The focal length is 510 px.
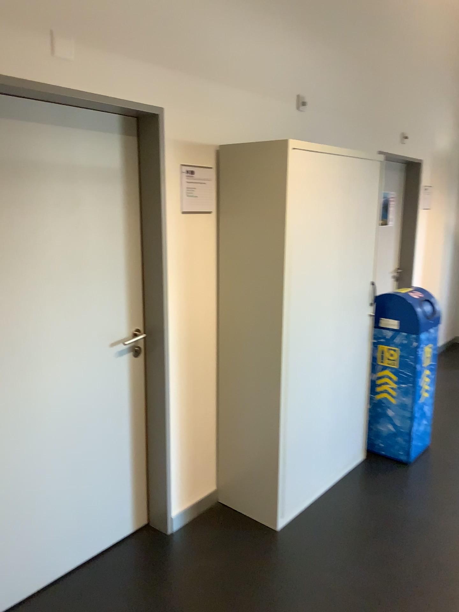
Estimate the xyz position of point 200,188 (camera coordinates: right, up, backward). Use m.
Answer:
(-0.13, 0.53, -2.46)

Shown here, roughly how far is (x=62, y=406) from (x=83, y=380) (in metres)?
0.14

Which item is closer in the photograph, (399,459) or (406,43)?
(399,459)

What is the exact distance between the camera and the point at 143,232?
233cm

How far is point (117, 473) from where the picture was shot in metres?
2.43

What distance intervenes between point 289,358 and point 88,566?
1306 millimetres

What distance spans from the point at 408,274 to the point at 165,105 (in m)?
3.35

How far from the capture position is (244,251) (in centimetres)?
245

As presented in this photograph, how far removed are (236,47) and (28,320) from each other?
1649mm

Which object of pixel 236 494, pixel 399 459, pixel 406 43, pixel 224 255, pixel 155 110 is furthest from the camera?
pixel 406 43

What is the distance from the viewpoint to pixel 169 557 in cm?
237

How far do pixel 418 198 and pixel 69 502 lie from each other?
3.96m

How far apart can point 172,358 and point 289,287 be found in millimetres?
650

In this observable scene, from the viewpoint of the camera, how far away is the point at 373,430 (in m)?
3.24

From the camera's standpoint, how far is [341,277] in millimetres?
2791

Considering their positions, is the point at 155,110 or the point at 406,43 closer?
the point at 155,110

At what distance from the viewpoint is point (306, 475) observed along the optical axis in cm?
270

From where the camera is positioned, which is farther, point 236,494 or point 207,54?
point 236,494

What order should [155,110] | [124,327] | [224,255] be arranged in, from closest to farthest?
1. [155,110]
2. [124,327]
3. [224,255]

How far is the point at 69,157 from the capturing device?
2.01m

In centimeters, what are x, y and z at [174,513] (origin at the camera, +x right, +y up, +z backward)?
(-27, -108, -256)

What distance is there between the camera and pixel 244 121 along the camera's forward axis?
2617 mm

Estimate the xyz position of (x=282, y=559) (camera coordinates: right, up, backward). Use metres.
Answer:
(0.25, -1.20, -2.34)
